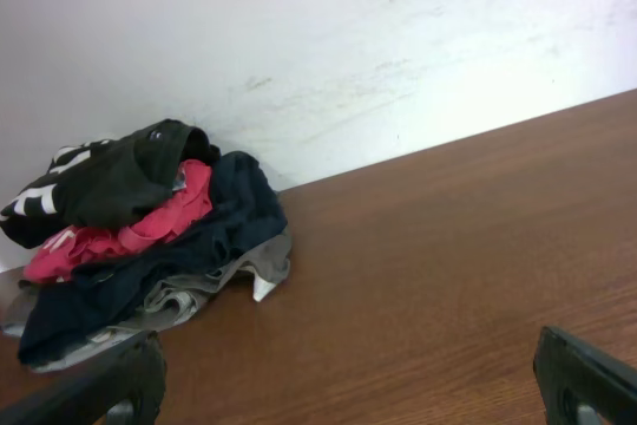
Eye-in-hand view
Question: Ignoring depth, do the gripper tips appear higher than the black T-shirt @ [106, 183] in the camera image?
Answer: no

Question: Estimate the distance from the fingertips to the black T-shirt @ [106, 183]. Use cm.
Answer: 40.0 cm

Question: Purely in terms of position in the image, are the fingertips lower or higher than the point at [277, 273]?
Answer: lower

